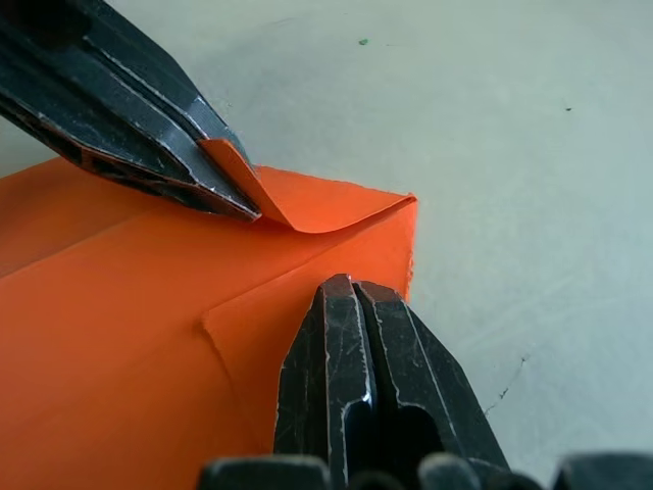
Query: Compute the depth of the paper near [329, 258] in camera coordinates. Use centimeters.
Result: 10.7 cm
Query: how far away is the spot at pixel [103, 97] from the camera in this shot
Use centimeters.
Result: 8.5 cm
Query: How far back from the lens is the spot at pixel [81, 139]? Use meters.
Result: 0.087 m
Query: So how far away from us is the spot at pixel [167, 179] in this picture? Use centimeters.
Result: 9.5 cm
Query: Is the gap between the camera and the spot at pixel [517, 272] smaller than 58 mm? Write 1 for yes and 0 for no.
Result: 0
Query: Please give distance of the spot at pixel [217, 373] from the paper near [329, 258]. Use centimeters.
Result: 4.0 cm
